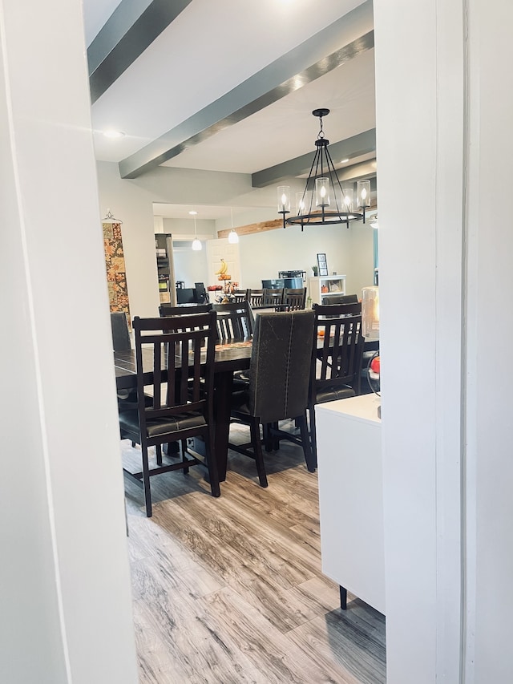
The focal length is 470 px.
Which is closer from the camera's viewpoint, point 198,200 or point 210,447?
point 210,447

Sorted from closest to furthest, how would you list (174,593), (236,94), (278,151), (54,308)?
1. (54,308)
2. (174,593)
3. (236,94)
4. (278,151)

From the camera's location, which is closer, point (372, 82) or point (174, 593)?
point (174, 593)

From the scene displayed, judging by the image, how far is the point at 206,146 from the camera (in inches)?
190

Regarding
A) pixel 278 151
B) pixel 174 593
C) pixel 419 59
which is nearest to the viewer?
pixel 419 59

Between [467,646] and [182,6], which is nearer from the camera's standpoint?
[467,646]

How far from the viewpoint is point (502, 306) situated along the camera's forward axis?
938mm

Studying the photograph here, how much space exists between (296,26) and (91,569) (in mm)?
2810

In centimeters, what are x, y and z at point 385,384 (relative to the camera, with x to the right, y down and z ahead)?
(34, 11, 123)

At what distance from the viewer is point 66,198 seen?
0.53 m

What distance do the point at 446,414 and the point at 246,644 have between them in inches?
45.7

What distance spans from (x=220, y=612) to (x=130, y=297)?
4.12m

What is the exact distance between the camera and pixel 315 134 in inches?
182

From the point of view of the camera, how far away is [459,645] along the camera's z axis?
1.08 meters

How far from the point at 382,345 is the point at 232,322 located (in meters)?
2.99

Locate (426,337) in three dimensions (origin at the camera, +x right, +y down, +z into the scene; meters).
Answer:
(0.40, -0.01, 1.10)

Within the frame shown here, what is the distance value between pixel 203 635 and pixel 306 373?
1.60 metres

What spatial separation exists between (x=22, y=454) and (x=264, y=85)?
3152mm

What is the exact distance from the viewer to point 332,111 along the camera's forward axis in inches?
156

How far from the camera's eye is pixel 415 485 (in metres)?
1.17

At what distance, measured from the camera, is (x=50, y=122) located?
1.70ft

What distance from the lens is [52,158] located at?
523 mm

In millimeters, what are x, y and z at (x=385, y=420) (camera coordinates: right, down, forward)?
(344, 210, 1253)
